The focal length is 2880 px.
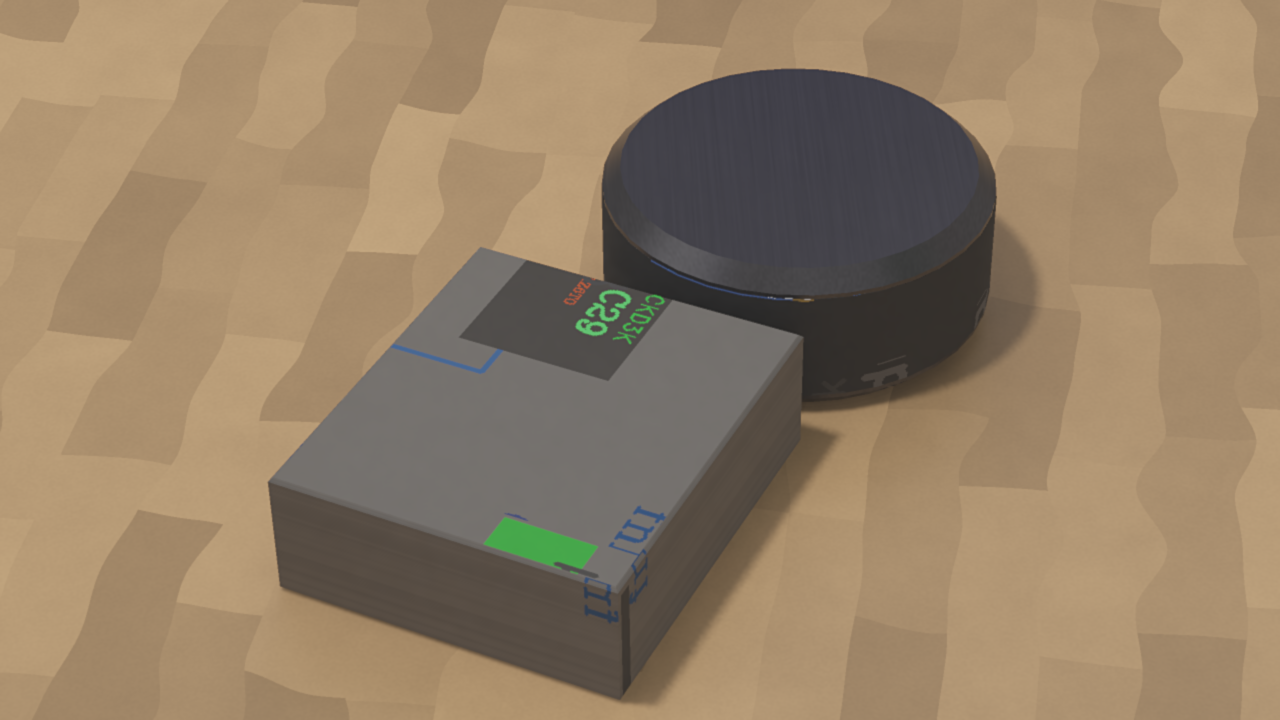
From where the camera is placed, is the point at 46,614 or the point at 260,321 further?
the point at 260,321

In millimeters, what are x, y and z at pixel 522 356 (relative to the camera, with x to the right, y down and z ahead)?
(-24, -1, 577)

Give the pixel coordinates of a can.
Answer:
[809, 219]

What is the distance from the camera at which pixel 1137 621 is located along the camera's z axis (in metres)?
0.555

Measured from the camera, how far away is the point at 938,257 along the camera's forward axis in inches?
23.46

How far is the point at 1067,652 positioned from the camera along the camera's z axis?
21.59 inches

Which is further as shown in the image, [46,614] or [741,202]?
[741,202]

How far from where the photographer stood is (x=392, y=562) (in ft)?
1.788

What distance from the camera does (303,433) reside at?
603 millimetres

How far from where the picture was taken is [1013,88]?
27.83 inches

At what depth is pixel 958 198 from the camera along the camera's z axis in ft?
1.993

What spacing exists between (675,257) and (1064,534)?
0.321 feet

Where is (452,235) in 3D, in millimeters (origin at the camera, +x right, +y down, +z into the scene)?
(-43, -29, 660)

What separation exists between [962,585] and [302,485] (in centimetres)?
13.0

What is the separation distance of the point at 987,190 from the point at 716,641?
124 millimetres

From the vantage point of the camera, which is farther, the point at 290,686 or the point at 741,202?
the point at 741,202

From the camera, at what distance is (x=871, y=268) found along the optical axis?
590 millimetres

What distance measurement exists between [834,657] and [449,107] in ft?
0.695
